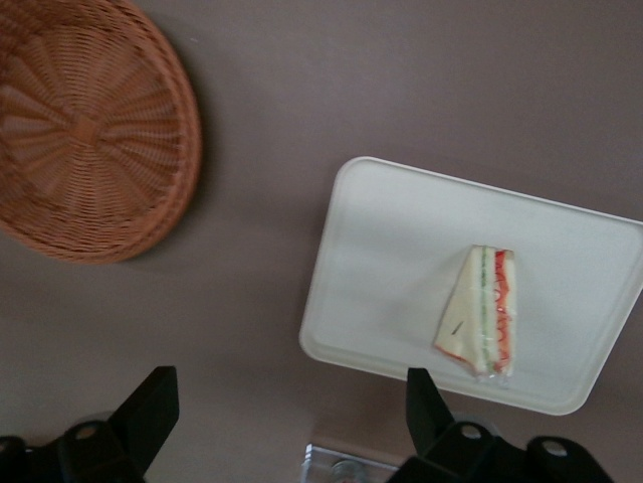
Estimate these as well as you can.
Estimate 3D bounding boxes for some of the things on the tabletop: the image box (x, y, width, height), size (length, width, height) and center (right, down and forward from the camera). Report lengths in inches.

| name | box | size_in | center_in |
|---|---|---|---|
| clear plastic object | [435, 246, 82, 138] | [5.5, 2.8, 2.6] | [7.3, 3.2, 17.7] |

